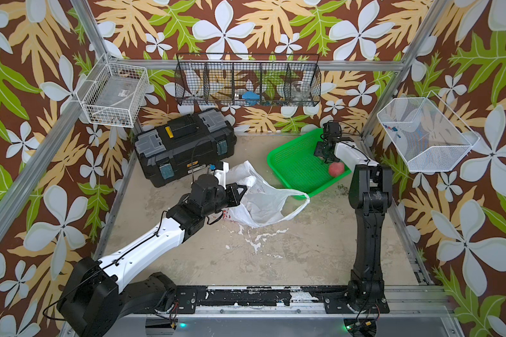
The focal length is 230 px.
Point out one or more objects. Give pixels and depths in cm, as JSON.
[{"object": "blue object in rear basket", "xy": [251, 97], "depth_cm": 96.1}, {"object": "black tool case", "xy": [166, 154], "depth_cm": 92.0}, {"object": "black base rail", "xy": [332, 300], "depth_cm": 75.7}, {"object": "black wire basket", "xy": [222, 79], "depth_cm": 99.5}]
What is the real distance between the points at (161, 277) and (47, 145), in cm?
48.1
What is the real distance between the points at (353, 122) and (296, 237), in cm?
69.7
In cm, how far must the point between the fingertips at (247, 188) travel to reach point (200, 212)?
22.0
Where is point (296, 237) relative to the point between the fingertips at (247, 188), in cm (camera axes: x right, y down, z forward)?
19.1, 20.2, 10.3
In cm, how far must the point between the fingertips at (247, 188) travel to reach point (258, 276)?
31.1
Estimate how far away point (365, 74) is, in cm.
100.5
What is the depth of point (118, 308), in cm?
43.6
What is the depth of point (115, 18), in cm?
82.8
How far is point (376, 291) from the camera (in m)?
0.656
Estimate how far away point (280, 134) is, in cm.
126.5
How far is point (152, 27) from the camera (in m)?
0.853
